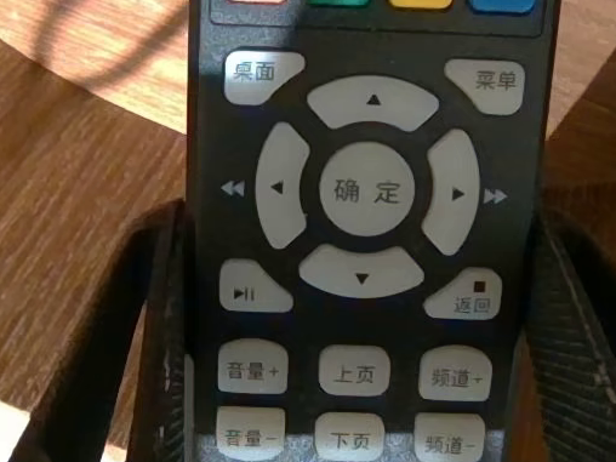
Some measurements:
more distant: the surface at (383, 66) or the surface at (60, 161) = The surface at (60, 161).
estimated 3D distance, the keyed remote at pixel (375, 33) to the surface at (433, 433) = 5.5 cm.
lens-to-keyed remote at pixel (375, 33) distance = 9.9 cm.
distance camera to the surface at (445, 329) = 10.8 cm.
